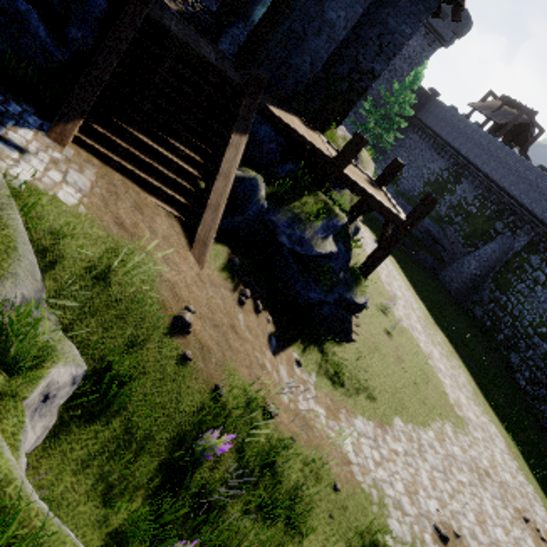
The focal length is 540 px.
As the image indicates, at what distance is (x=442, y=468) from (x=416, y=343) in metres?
8.03

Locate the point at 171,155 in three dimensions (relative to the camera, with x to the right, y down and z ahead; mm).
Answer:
(-1987, -2356, 11063)

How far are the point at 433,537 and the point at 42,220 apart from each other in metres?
10.1

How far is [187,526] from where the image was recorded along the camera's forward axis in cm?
759

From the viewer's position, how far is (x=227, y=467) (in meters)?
8.61

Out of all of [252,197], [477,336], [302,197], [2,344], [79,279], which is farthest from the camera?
[477,336]

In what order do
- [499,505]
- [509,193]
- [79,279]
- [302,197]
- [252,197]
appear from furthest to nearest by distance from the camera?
[509,193] > [499,505] > [302,197] > [252,197] > [79,279]

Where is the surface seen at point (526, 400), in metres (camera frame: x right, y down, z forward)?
(13.69, 6.87, 27.78)

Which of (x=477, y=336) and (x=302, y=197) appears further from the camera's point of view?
(x=477, y=336)

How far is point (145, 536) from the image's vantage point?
6.68m

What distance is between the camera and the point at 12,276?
602 cm

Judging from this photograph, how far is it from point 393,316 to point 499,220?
70.4 ft

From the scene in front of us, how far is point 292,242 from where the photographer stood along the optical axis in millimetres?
12470

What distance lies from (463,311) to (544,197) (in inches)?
378

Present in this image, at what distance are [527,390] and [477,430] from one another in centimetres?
1383

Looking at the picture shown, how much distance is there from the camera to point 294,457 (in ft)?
33.7

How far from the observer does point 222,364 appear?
950cm

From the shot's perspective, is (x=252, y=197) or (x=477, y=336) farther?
(x=477, y=336)

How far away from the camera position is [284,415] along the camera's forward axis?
35.5 feet

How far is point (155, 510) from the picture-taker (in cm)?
731

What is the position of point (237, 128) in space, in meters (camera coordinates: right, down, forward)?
(-0.75, -3.23, 12.23)

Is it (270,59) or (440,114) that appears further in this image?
(440,114)

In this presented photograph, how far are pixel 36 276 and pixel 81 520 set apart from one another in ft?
9.66
